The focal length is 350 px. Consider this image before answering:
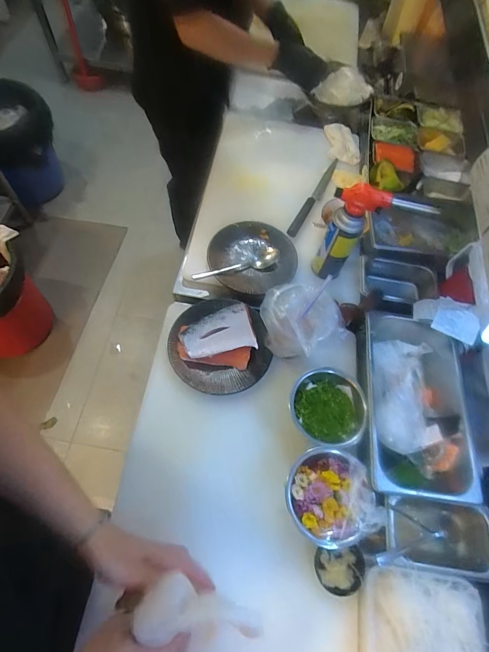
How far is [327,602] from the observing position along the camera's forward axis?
50.1 cm

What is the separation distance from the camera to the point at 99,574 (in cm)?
38.8

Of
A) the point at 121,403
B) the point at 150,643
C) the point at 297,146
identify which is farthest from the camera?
the point at 121,403

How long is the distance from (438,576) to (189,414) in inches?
17.70

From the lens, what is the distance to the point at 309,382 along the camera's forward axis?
0.64 metres

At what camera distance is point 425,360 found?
71.3 cm

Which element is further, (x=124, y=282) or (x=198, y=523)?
(x=124, y=282)

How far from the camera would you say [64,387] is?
1.49 metres

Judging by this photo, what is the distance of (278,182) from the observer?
1.05m

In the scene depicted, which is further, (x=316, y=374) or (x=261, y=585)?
(x=316, y=374)

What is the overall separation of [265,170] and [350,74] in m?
0.40

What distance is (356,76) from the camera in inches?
40.62

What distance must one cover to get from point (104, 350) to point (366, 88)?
139.4 cm

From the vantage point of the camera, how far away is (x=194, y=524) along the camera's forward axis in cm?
56.2

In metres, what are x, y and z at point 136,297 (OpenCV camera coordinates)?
(-0.535, -0.141, 1.720)

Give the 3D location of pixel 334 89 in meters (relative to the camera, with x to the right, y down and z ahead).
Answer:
(0.266, -0.696, 1.021)

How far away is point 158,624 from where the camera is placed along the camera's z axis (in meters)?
0.36

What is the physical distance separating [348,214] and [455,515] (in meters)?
0.55

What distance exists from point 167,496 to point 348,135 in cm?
100.4

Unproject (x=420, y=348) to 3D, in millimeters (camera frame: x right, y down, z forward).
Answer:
(357, 46, 702)

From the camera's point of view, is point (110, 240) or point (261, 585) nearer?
point (261, 585)

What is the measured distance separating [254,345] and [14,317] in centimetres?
107.1

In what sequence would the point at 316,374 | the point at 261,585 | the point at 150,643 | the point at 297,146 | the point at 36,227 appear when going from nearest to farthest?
1. the point at 150,643
2. the point at 261,585
3. the point at 316,374
4. the point at 297,146
5. the point at 36,227
